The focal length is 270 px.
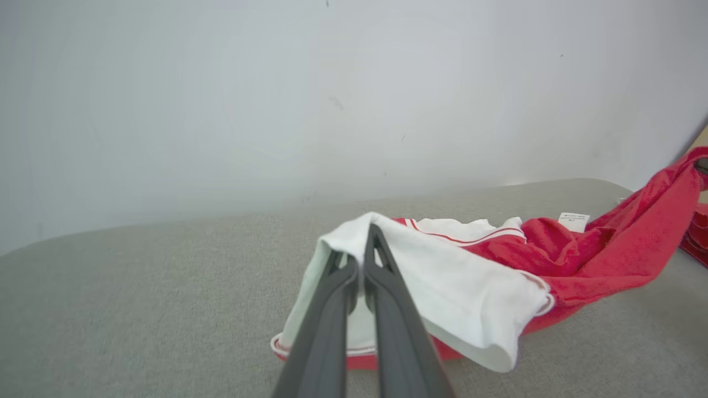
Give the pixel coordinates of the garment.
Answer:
[603, 260]

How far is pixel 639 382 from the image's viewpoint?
20.5cm

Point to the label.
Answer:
(573, 221)

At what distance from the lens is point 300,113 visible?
0.525 meters

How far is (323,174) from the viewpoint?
2.022 ft

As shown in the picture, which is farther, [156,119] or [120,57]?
[156,119]

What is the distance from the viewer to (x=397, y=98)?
56.1 centimetres

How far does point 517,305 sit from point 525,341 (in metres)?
0.139

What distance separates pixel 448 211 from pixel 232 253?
0.948 feet

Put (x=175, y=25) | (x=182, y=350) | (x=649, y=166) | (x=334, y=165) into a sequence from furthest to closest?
1. (x=649, y=166)
2. (x=334, y=165)
3. (x=175, y=25)
4. (x=182, y=350)

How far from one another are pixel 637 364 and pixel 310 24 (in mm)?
598

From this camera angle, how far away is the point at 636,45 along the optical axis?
64.3 cm

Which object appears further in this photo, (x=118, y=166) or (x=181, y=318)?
(x=118, y=166)

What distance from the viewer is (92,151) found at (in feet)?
1.523

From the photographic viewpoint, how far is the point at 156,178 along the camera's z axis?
522 millimetres

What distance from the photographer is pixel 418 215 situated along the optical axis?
37.7 centimetres

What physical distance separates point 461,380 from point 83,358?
29.3 centimetres

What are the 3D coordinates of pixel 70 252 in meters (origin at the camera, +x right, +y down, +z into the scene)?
(-0.323, 0.047, 0.291)

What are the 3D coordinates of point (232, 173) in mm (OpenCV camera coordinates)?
(-253, -78, 558)
